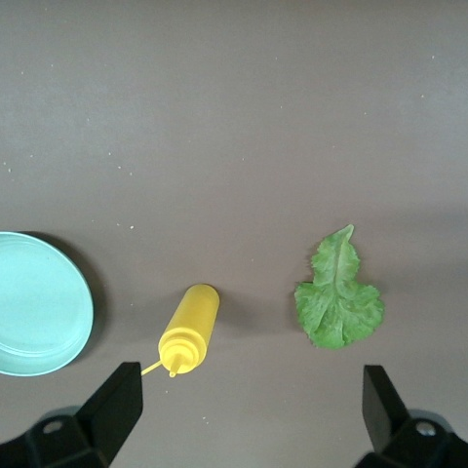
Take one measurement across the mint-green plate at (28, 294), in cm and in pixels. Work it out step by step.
Real size ≈ 19.0 cm
Edges: (29, 236), (29, 375)
Size in pixels = 375 - 236 = 139 px
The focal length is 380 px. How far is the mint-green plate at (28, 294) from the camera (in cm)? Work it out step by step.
Depth = focal length * real size / size in pixels = 380 * 19.0 / 139 = 51.9 cm
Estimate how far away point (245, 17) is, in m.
0.435
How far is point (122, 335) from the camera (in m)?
0.519
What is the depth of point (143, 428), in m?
0.551
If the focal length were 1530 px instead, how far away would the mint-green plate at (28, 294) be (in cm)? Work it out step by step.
Depth = focal length * real size / size in pixels = 1530 * 19.0 / 139 = 209.1 cm
